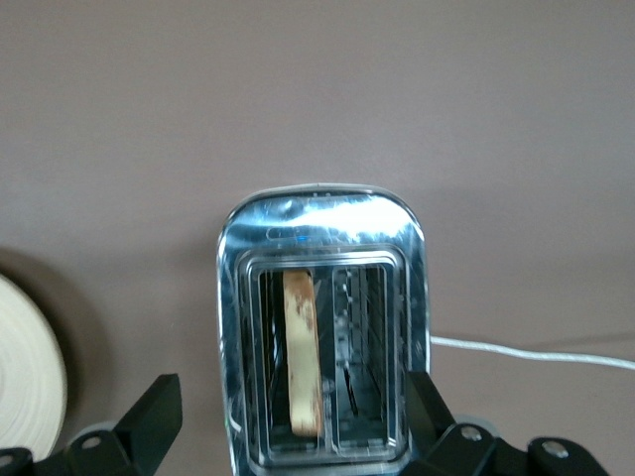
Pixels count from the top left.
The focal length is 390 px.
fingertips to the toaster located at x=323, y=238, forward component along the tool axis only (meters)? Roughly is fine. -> Around 0.11 m forward.
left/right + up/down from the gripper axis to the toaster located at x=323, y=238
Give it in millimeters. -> Move 14 mm to the right and 48 mm up.
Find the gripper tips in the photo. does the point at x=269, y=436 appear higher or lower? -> In the photo, the point at x=269, y=436 appears lower than the gripper tips.
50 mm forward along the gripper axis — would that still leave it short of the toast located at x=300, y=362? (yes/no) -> yes
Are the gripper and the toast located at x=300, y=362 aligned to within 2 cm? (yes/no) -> no
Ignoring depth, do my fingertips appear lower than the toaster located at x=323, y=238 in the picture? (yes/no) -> Yes.
